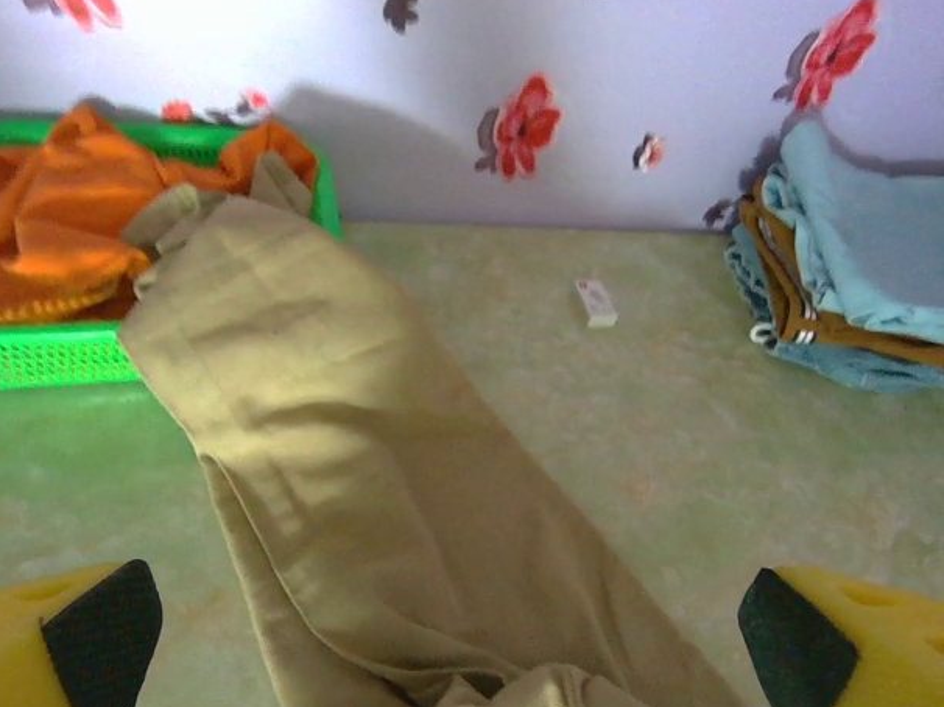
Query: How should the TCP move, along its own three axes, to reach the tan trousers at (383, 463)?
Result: 0.055 m to the left, 0.224 m down, 0.309 m forward
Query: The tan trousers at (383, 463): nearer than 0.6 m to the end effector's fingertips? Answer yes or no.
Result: yes
